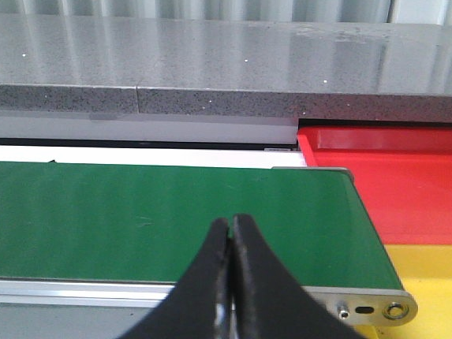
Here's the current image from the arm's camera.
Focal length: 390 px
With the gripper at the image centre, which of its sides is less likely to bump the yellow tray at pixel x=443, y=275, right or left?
left
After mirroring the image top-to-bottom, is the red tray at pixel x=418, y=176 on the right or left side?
right
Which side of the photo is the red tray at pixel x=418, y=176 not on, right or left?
left
